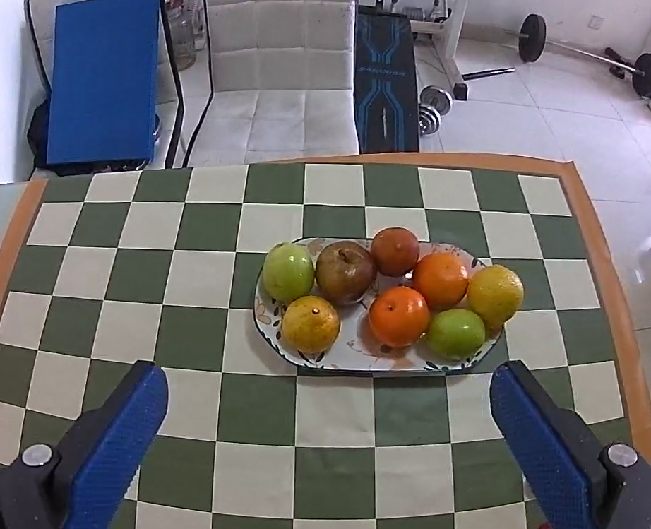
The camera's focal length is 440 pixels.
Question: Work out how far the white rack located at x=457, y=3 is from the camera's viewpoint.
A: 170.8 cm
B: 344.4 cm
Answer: A: 170.8 cm

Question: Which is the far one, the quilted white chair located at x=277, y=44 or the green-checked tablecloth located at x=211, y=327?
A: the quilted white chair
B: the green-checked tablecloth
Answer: A: the quilted white chair

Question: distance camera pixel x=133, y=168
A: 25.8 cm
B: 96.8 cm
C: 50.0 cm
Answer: B: 96.8 cm

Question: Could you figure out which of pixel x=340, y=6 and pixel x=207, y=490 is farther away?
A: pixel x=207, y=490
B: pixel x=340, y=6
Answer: B: pixel x=340, y=6

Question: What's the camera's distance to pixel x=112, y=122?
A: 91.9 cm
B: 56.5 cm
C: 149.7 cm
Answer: A: 91.9 cm

